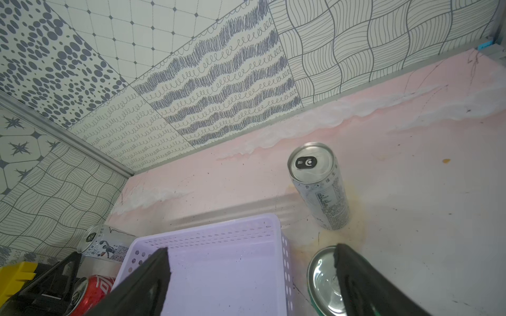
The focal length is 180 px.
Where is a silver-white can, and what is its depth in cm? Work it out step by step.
Position in the image: (313, 168)
Edge pixels: (299, 192), (341, 180)
Apparent span = √((341 − 299)² + (192 − 180)²) = 44 px
Real span ≈ 4.9 cm
Depth = focal length × real span ÷ apparent span = 180 × 4.9 ÷ 44 = 20.0 cm
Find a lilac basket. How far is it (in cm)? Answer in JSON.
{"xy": [229, 259], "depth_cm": 34.0}
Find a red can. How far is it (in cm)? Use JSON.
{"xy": [90, 291], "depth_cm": 32.7}
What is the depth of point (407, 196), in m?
0.26
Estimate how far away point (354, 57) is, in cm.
41.1
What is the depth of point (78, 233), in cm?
63.1
